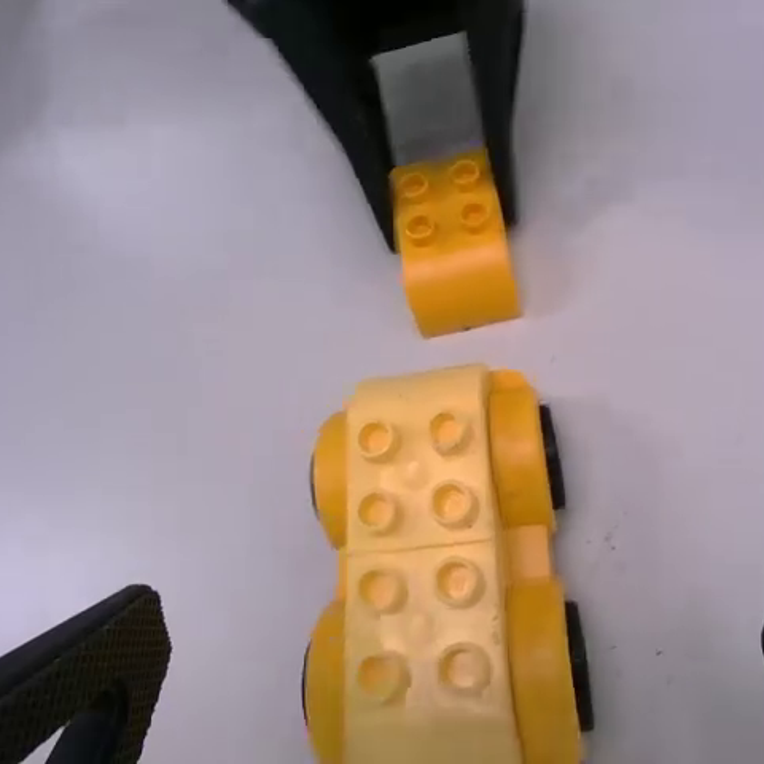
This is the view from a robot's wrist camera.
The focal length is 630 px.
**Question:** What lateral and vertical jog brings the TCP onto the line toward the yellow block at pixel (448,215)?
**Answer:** Correction is 0.2 inches left and 1.5 inches up.

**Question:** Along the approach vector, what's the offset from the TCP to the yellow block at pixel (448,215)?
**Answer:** 4.7 inches more.

